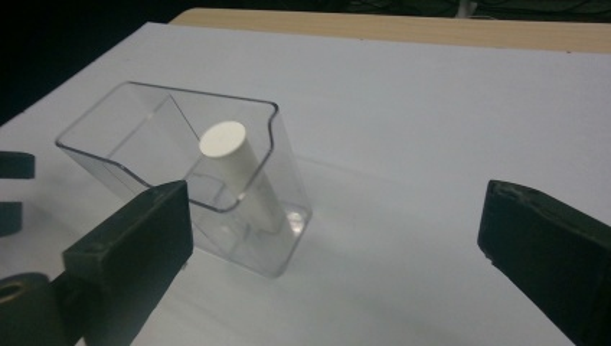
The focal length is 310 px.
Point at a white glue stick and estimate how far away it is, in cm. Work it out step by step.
Pixel: (225, 147)
Edges: (215, 126), (279, 229)
Span in pixels = √((279 − 215)² + (229 − 126)²) = 121 px
Real span ≈ 7.2 cm
Depth = focal length × real span / span in pixels = 310 × 7.2 / 121 = 18.4 cm
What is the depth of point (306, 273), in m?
0.210
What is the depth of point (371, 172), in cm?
25.2
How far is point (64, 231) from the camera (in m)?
0.277
